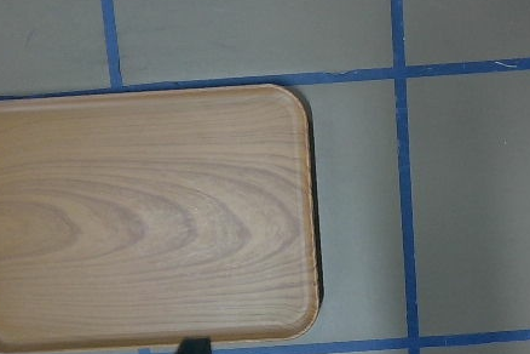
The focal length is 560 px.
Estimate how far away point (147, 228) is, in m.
0.495
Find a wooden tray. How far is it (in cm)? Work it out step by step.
Pixel: (139, 215)
Opposite edges: (127, 94), (141, 345)
Size in pixels = sqrt((141 - 127)^2 + (345 - 94)^2) = 251 px
Real size ≈ 22.6 cm
Distance from the camera = focal length * real size / size in pixels = 560 * 22.6 / 251 = 50.4 cm
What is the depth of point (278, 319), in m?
0.503
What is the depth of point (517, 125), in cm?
48.6
